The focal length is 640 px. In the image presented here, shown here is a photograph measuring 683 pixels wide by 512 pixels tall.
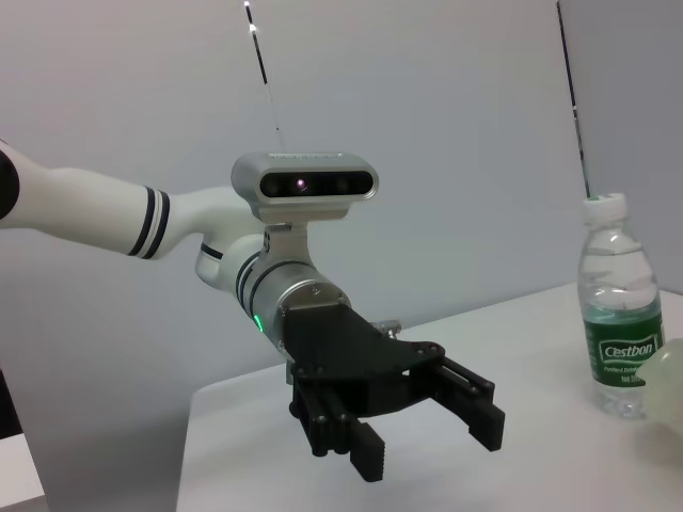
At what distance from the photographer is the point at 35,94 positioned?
0.779m

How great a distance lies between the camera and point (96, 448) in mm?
844

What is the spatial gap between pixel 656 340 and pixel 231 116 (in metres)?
0.556

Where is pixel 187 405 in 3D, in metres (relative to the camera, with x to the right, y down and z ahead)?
(-0.212, 0.194, 0.852)

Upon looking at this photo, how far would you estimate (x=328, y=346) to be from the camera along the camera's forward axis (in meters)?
0.377

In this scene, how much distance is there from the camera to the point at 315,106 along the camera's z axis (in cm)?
84.1

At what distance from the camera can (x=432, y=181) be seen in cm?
88.0

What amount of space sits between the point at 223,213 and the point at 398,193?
0.364 meters

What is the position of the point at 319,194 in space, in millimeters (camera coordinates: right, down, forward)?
(-19, -42, 424)

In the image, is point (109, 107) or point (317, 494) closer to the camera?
point (317, 494)

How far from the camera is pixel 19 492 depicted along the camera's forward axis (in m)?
1.044

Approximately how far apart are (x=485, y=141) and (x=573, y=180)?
14.1 centimetres

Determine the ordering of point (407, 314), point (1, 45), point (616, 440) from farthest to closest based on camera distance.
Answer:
point (407, 314), point (1, 45), point (616, 440)

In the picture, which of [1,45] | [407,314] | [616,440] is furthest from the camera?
[407,314]

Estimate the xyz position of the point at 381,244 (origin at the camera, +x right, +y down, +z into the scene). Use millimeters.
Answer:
(45, -18, 886)

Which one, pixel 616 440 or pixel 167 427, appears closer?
pixel 616 440

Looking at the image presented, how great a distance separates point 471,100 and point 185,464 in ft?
1.882

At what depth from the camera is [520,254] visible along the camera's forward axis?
0.913 meters

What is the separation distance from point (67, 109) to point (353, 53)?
359mm

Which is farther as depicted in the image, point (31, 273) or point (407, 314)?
point (407, 314)

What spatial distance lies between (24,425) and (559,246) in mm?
750

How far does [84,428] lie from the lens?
0.838 m

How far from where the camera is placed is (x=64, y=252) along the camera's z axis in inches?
31.48
